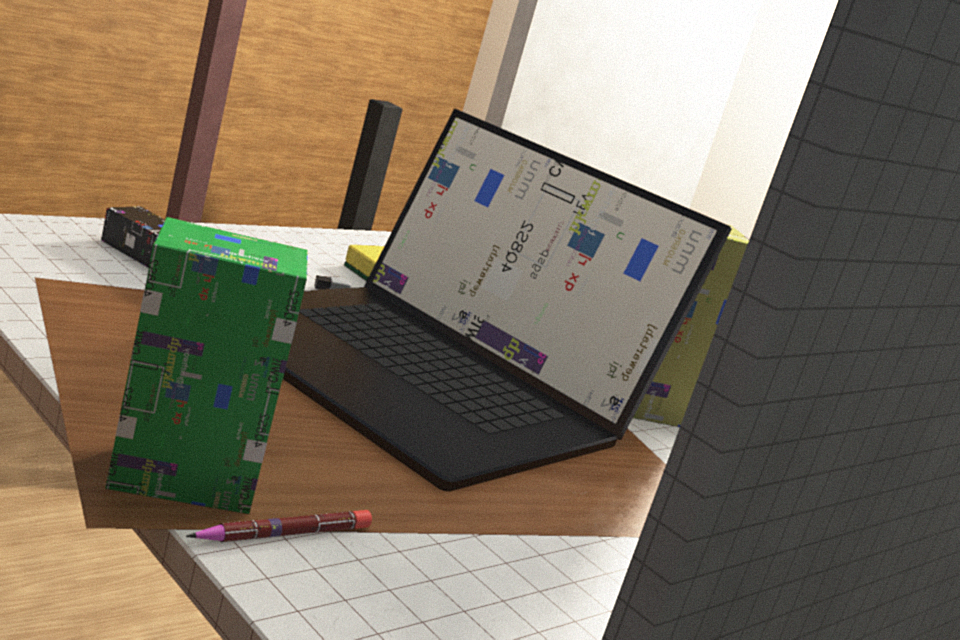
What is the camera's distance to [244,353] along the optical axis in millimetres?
729

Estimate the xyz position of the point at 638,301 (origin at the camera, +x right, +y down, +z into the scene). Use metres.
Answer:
(0.148, -0.017, 1.071)

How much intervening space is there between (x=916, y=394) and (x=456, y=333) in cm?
70.2

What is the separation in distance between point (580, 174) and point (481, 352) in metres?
0.203

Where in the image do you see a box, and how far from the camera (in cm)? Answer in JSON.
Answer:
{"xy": [206, 366], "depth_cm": 72.9}

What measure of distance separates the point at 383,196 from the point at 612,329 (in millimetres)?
3647

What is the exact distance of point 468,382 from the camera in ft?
3.515

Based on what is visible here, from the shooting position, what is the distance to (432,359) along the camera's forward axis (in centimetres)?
110.1

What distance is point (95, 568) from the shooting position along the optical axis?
2.192 m

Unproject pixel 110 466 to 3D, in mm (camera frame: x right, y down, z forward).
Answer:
(-240, 95, 745)

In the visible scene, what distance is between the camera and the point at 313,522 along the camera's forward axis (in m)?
0.765

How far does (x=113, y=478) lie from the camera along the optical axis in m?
0.748

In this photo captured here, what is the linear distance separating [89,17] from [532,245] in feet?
9.257

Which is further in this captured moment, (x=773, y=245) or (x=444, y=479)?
(x=444, y=479)

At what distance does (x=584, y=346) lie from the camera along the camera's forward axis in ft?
3.580

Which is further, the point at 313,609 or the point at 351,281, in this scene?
the point at 351,281

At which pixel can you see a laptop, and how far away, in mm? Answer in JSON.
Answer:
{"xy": [505, 311], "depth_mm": 1148}

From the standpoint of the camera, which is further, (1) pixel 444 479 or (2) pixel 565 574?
(1) pixel 444 479

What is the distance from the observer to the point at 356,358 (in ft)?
3.451
